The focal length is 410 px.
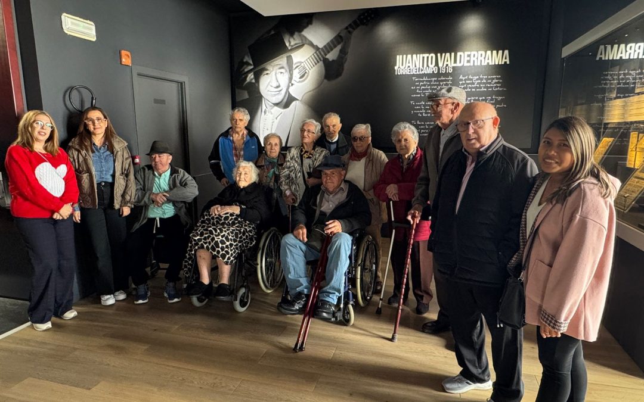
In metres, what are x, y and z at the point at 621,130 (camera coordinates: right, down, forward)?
(2.06, -0.49, 2.81)

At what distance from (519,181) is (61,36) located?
329 cm

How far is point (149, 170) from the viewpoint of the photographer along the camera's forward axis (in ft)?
10.9

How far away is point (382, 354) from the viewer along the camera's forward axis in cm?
250

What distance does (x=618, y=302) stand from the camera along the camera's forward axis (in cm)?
264

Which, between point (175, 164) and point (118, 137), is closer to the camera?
point (118, 137)

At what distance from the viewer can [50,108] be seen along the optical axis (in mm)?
2982

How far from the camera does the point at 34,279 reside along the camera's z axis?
272 cm

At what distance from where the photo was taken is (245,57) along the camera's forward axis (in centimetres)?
541

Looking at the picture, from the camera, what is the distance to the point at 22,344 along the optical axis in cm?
262

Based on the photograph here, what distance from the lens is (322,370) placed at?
233 centimetres

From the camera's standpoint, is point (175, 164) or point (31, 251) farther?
point (175, 164)

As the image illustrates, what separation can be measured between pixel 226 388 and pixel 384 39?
4.26 meters

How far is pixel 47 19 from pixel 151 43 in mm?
1156

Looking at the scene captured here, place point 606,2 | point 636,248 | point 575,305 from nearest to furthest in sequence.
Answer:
point 575,305, point 636,248, point 606,2

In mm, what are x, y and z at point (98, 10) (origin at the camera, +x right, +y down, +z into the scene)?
(-1848, -1579, 3373)

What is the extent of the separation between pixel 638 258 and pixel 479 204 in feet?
4.69

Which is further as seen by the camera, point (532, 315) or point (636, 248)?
point (636, 248)

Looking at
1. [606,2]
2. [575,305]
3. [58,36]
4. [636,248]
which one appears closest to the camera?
[575,305]

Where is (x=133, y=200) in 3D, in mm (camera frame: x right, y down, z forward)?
(-1495, -5, 3229)

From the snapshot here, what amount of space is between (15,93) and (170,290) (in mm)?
1795

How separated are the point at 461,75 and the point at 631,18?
2.28 meters

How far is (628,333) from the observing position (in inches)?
97.7
